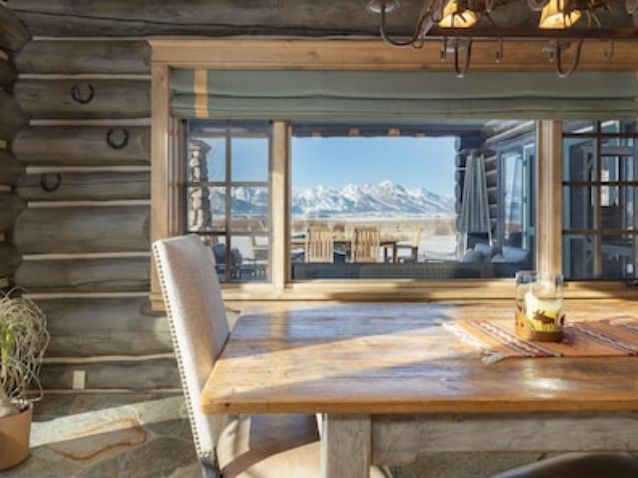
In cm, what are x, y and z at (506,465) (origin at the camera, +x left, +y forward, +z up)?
(-89, 260, -107)

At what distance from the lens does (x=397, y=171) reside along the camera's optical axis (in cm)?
1039

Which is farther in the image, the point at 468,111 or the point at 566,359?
the point at 468,111

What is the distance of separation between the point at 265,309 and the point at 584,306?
133 centimetres

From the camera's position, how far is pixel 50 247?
10.8 ft

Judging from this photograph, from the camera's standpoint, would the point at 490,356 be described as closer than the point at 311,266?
Yes

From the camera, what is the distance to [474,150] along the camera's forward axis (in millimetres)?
9355

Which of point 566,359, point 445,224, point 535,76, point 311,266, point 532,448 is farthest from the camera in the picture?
point 445,224

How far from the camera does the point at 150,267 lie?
332 cm

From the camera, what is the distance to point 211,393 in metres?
1.23

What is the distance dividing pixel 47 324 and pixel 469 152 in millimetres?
7958

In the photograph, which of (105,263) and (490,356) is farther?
(105,263)

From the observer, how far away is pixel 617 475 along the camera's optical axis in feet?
4.55

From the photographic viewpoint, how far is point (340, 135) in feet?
30.3

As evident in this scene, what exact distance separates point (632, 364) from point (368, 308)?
1.00m

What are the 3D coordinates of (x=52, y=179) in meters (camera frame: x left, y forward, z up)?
(1.63, 3.27, 0.37)

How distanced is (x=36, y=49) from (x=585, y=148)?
364 cm

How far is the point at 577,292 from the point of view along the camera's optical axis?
3401mm

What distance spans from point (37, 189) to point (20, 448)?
1.55m

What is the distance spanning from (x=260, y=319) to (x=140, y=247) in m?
1.60

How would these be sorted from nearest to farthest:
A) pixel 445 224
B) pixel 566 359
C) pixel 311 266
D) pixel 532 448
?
1. pixel 532 448
2. pixel 566 359
3. pixel 311 266
4. pixel 445 224

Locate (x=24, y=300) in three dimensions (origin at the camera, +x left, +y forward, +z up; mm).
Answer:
(1698, 3091, -352)

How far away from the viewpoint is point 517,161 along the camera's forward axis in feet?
26.9
